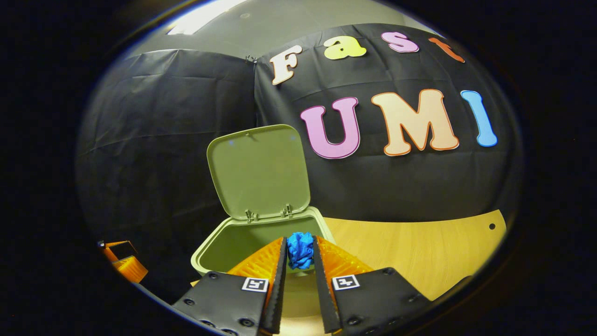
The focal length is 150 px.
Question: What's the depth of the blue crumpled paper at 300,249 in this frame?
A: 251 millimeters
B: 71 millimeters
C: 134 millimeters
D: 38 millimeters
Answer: C

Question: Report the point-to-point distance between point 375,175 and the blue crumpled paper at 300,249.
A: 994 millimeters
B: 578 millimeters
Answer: B

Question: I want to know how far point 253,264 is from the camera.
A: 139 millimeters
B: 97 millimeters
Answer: B

